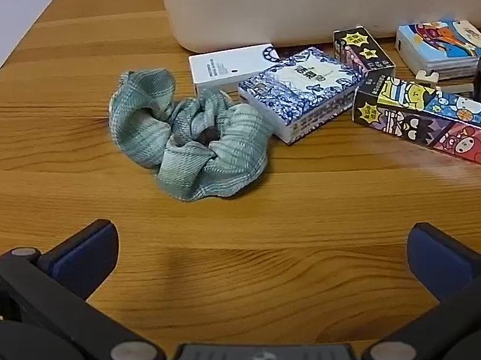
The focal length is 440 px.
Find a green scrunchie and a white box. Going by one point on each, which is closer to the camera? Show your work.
Green scrunchie: at (187, 141), depth ~ 24.1 cm
White box: at (232, 67), depth ~ 29.5 cm
Depths: 24.1 < 29.5
Closer: green scrunchie
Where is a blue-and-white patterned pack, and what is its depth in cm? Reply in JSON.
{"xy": [299, 91], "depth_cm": 26.0}
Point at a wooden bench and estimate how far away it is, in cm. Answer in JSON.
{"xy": [382, 217], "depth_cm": 21.8}
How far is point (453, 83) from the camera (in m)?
0.29
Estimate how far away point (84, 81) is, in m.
0.32
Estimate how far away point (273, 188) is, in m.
0.24
